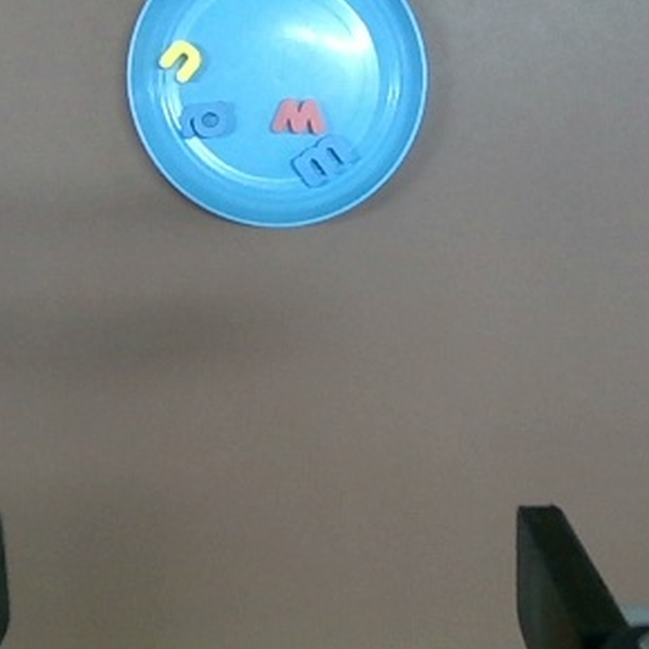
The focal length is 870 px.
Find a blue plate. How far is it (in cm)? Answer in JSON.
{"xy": [278, 50], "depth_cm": 58.9}
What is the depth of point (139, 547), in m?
0.648
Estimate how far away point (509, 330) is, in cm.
61.9
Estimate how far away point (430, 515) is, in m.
0.640
